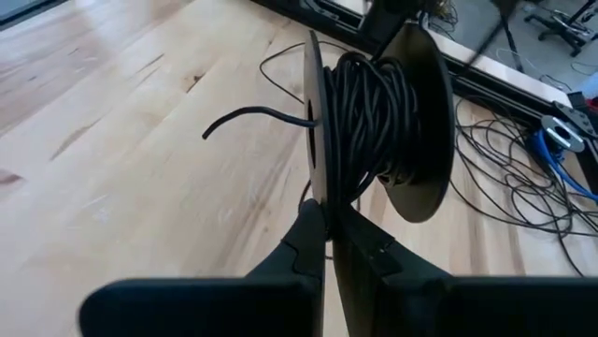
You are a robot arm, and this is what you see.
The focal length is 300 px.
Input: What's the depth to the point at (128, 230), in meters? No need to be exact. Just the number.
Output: 0.22
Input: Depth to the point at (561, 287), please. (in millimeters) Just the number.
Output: 34
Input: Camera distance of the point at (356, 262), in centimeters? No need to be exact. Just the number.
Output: 7
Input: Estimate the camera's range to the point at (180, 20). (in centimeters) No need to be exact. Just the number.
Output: 39
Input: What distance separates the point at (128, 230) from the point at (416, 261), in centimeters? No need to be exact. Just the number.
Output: 22
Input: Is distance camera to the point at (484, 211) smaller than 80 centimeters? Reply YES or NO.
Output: YES
